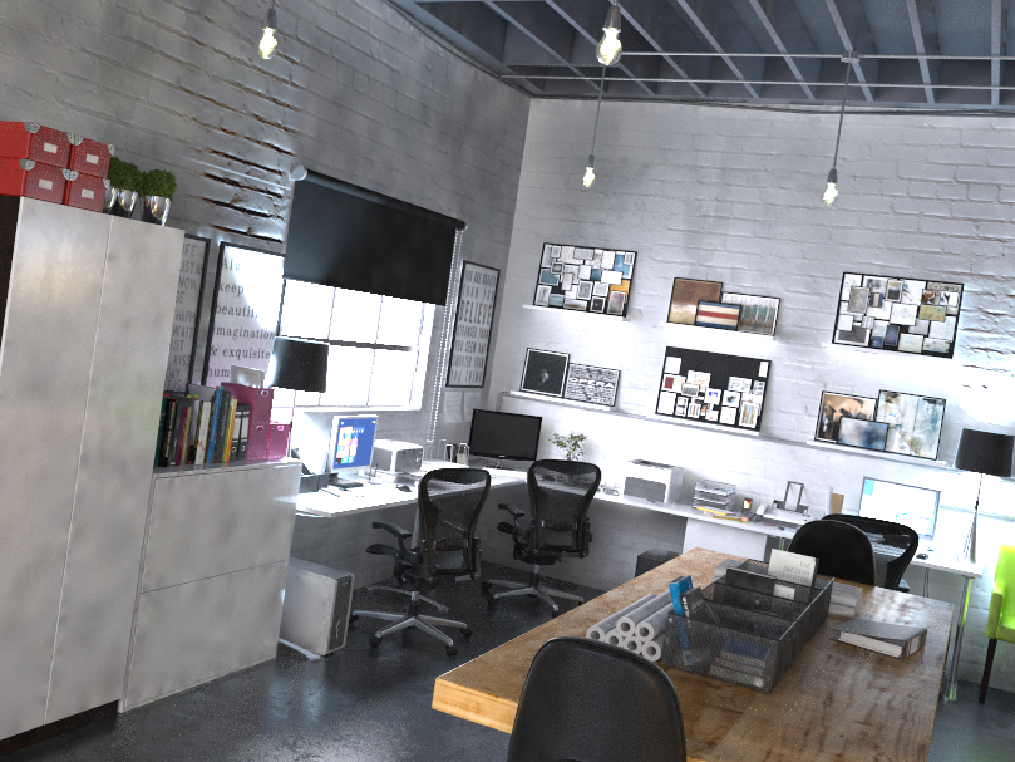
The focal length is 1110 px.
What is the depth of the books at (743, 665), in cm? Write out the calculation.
Endpoints: (715, 659), (767, 672)
Real size ≈ 15.7 cm
Size in pixels = sqrt((767 - 715)^2 + (672 - 659)^2) = 54 px
Distance = focal length * real size / size in pixels = 1110 * 15.7 / 54 = 322.7 cm
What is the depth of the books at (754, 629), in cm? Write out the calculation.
Endpoints: (722, 623), (785, 635)
Real size ≈ 20.5 cm
Size in pixels = sqrt((785 - 722)^2 + (635 - 623)^2) = 64 px
Distance = focal length * real size / size in pixels = 1110 * 20.5 / 64 = 355.5 cm
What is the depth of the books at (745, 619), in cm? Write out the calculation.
Endpoints: (701, 607), (789, 628)
Real size ≈ 28.8 cm
Size in pixels = sqrt((789 - 701)^2 + (628 - 607)^2) = 90 px
Distance = focal length * real size / size in pixels = 1110 * 28.8 / 90 = 355.2 cm
